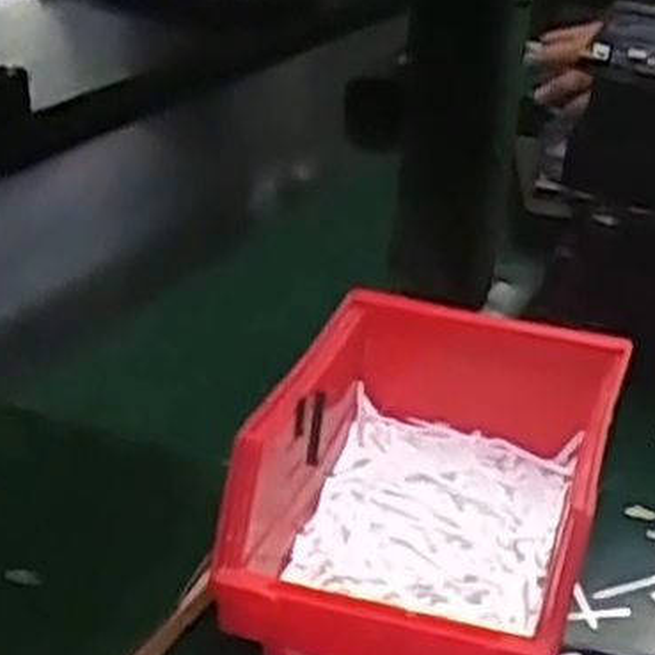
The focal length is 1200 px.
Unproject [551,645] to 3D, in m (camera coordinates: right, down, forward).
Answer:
(0.062, 0.089, 0.324)

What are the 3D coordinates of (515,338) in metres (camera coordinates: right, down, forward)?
(0.068, 0.004, 0.432)

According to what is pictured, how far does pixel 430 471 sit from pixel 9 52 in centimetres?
117.3

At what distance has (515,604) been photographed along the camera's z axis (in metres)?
0.371

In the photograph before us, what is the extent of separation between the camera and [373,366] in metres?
0.451

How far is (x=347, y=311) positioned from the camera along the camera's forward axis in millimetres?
453

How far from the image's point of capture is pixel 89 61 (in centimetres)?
147.0

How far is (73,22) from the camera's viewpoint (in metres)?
1.440

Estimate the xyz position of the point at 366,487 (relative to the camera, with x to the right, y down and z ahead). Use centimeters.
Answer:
(1.4, 5.5, 41.2)

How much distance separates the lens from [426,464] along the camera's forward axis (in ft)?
1.390

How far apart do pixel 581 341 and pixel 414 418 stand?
2.76 inches

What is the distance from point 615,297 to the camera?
1.751 feet

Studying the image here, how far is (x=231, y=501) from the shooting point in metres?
0.357

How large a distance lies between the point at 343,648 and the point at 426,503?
7.6 cm

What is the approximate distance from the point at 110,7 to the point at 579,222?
98.8 cm

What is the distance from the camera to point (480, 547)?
388 mm

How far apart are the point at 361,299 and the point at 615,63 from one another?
0.170 metres
